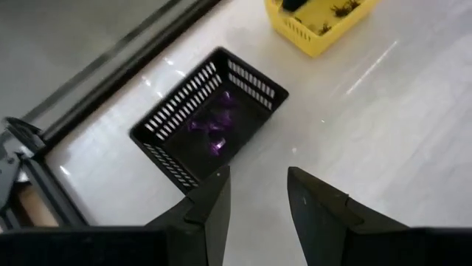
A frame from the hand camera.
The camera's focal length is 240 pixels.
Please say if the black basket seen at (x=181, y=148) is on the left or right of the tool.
Left.
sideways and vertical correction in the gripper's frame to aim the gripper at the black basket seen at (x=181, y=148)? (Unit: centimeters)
Left: 8.5 centimeters and down: 6.6 centimeters.
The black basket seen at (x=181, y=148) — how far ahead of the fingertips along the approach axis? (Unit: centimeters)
18.9 centimeters.
